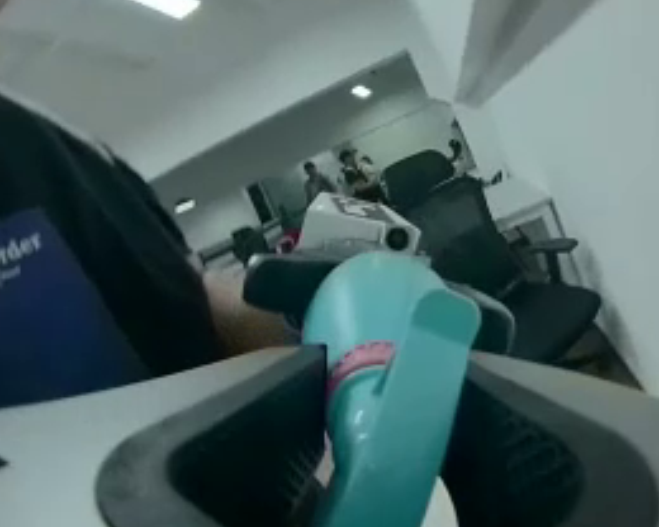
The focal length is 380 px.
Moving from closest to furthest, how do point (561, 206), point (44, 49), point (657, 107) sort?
point (657, 107)
point (561, 206)
point (44, 49)

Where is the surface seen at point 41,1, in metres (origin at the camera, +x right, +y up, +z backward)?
(-2.445, 1.938, -2.288)

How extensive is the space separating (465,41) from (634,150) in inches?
28.60

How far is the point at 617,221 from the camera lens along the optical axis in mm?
913

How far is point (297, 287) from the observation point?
0.711 ft

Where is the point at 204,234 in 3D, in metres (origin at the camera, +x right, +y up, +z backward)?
(-1.812, 0.377, -5.490)

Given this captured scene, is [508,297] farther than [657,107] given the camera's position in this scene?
Yes

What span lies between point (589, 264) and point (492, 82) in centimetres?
107.1

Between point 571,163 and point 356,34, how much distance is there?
282.2 centimetres

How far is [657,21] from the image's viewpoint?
1.155 feet

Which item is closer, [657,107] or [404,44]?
[657,107]

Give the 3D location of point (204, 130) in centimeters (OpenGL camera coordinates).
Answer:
(-141.0, 140.4, -396.0)

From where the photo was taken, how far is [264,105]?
3657mm

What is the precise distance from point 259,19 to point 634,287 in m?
3.935

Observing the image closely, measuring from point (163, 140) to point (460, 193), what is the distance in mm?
3726

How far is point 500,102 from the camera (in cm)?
186.5

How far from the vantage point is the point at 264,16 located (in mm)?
3375

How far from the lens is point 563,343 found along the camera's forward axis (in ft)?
3.994

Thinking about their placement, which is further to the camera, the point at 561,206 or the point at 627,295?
the point at 561,206

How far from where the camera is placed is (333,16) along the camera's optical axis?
3186 mm

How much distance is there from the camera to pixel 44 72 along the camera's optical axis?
320.6cm

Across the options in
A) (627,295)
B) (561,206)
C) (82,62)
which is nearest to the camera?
(627,295)

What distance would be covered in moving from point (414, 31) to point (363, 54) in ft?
1.743
